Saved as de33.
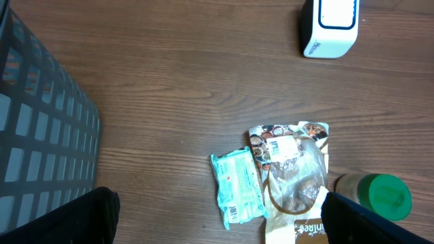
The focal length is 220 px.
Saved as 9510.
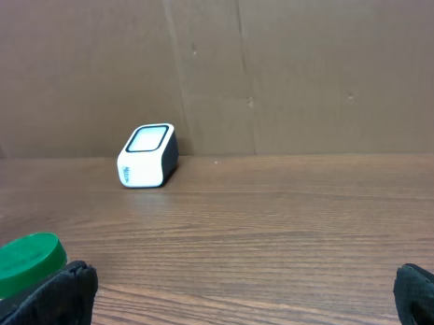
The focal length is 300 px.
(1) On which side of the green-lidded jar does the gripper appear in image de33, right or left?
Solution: Left
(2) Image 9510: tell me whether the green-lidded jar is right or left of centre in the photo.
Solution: Left
